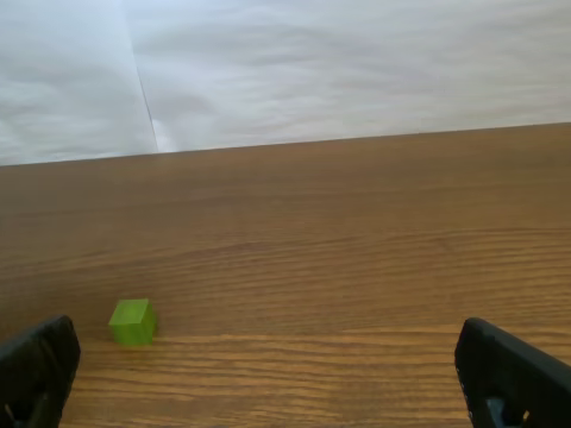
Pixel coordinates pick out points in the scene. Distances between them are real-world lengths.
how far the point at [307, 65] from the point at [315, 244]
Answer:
Around 29.8 cm.
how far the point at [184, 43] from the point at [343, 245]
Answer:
Around 37.7 cm.
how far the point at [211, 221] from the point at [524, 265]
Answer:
Around 32.2 cm.
